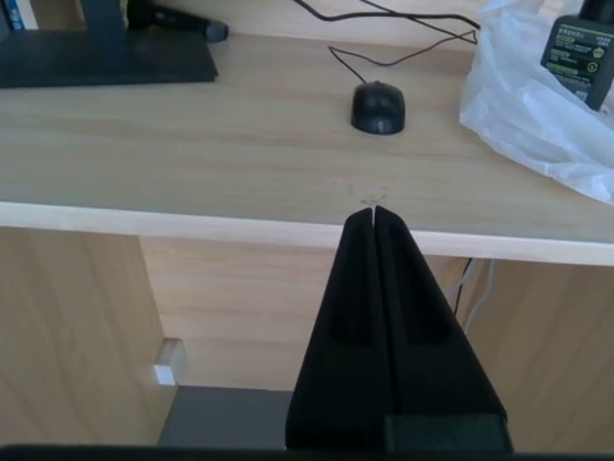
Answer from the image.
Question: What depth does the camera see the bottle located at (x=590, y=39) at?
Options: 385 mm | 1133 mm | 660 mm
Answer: 385 mm

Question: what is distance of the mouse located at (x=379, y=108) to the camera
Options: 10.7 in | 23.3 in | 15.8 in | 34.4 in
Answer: 15.8 in

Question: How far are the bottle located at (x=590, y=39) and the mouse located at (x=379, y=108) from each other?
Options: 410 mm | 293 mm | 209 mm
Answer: 209 mm

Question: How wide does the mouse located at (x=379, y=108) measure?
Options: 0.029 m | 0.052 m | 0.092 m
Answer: 0.052 m

